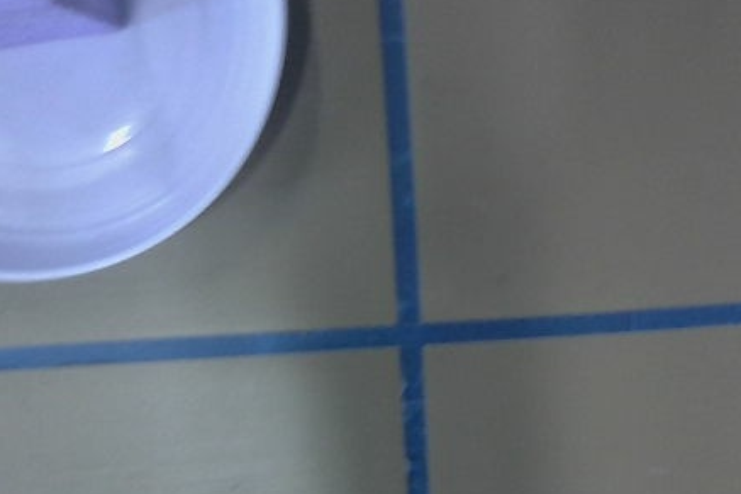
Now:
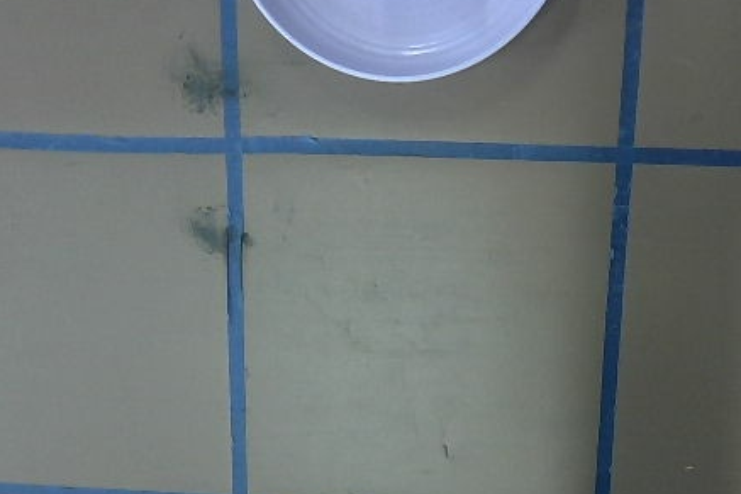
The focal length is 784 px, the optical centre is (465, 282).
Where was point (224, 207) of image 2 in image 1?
out of view
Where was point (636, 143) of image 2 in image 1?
[423, 318]
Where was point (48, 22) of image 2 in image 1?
out of view
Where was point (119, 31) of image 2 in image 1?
out of view
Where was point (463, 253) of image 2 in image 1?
[196, 490]
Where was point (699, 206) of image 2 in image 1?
[518, 391]
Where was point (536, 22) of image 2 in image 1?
[257, 163]
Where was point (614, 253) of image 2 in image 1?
[411, 465]
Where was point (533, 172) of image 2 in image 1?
[281, 370]
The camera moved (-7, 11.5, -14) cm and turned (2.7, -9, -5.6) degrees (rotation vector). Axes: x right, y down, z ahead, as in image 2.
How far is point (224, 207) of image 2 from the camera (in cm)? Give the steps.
Same point in image 1: out of view, so can't triangulate
Depth by eye ≈ 49.5 cm
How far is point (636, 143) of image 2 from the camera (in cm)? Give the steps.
Same point in image 1: (423, 318)
Lens distortion: small
Without the rotation = (423, 318) rotated by (-2.7, 9, 5.6) degrees = (541, 357)
Disparity in y = 357 - 143 = 214 px
Pixels from centre = 357 - 282 = 75 px
Depth = (focal length × move down - pixels from centre × move ahead) / disparity = (784 × 11.5 - 75 × (-14)) / 214 = (9016 - (-1050)) / 214 = 10066 / 214 = 47.0 cm
